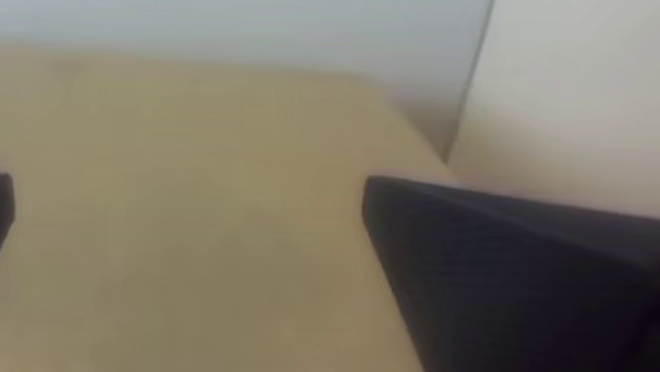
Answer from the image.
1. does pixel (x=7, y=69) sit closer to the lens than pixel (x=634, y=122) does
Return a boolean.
True
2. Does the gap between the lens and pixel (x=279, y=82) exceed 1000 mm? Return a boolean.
False
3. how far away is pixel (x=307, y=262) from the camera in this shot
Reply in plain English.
In this image, the depth of pixel (x=307, y=262) is roughly 329 mm.
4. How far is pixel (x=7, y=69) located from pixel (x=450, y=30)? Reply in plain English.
distance from pixel (x=7, y=69) to pixel (x=450, y=30) is roughly 616 mm
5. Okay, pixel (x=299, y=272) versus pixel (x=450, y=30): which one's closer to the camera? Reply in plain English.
Looking at pixel (x=299, y=272) and pixel (x=450, y=30), what sits nearer the lens is pixel (x=299, y=272).
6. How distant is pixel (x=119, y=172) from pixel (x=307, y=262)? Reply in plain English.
Measured point to point, pixel (x=307, y=262) and pixel (x=119, y=172) are 137 mm apart.
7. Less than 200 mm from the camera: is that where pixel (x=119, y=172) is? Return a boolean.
False
